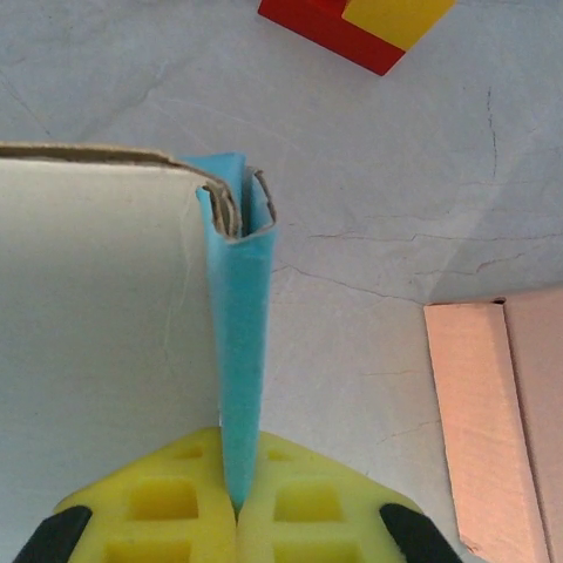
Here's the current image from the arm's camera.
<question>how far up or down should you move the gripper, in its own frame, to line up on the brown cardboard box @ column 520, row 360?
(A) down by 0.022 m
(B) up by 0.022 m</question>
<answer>A</answer>
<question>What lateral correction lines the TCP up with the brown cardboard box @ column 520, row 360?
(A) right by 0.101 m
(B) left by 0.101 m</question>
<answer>A</answer>
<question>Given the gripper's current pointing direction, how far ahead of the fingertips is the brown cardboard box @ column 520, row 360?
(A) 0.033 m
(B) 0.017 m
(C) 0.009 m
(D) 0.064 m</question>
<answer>D</answer>
